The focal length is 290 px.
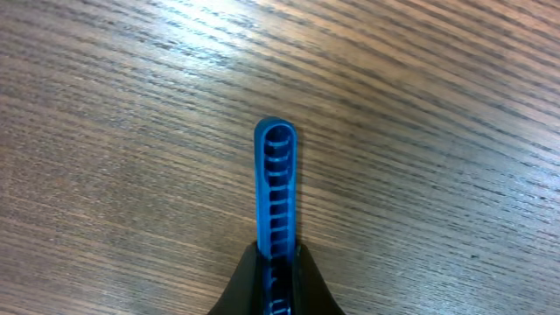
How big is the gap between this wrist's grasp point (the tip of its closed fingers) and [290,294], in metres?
0.01

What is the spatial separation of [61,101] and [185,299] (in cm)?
7.8

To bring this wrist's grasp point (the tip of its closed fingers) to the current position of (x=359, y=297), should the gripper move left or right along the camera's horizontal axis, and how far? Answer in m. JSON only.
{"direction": "right", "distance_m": 0.029}

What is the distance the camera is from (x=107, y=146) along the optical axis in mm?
88

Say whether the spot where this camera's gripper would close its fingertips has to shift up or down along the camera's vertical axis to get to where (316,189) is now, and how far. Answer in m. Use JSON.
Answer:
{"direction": "up", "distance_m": 0.024}

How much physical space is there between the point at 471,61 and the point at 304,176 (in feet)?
0.18

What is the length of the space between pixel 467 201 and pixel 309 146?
0.05 meters

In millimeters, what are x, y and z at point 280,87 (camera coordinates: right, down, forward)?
(0, -20, 81)

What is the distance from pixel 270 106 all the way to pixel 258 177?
0.069 ft

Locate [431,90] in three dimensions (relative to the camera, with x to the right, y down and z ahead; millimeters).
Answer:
(43, -19, 80)

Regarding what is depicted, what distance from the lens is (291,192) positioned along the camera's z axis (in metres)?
0.09

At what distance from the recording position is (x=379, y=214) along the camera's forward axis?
0.300ft

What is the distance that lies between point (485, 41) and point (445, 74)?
1.3 cm

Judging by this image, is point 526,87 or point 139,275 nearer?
point 526,87

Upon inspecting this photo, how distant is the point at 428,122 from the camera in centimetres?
8.2

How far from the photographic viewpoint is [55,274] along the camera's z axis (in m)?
0.10

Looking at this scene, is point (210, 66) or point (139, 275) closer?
point (210, 66)

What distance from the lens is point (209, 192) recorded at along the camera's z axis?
9.1 cm

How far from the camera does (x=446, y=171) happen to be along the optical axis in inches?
3.40

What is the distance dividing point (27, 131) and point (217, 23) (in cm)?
6.8

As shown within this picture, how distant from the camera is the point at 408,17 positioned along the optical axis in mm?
74

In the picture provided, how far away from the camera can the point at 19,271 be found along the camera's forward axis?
0.10 meters

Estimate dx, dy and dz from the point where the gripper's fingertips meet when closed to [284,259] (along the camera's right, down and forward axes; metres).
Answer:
(0.002, -0.001, -0.003)

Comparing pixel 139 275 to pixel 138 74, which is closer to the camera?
pixel 138 74

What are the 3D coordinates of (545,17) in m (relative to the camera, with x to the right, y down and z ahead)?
(0.069, -0.037, 0.073)
